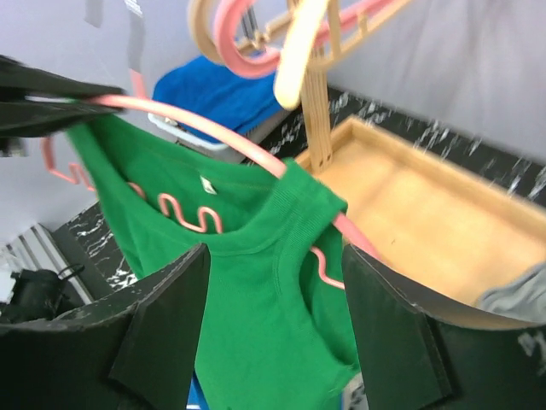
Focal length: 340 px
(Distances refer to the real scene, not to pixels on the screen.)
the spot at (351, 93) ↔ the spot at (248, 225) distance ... 69.2 cm.
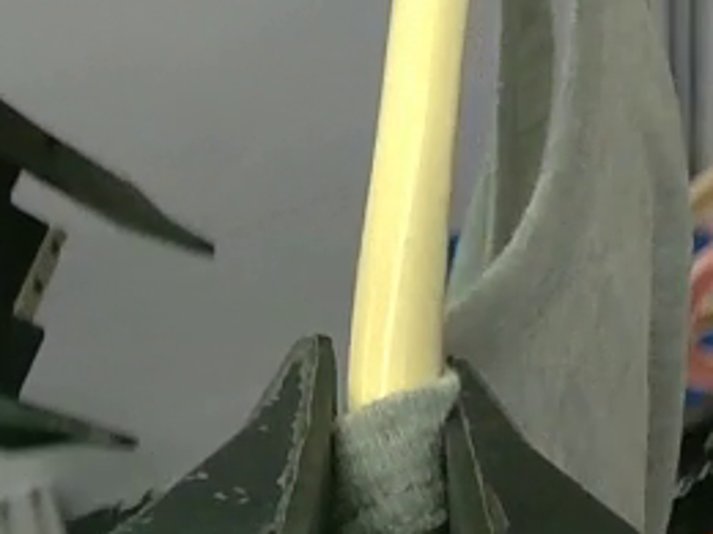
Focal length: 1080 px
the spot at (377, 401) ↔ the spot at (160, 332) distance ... 91.9 cm.
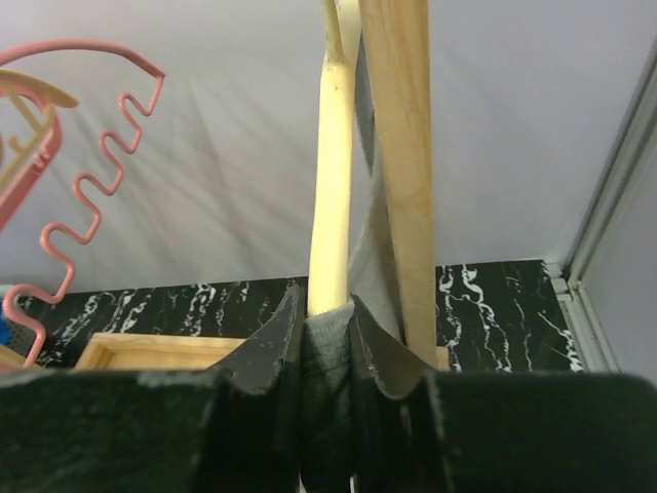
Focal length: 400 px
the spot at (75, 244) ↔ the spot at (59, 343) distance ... 19.4 cm.
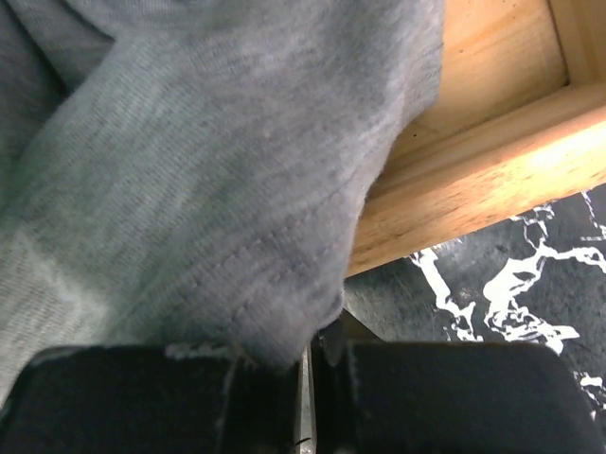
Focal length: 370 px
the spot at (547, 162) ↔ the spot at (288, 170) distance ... 6.8 cm.
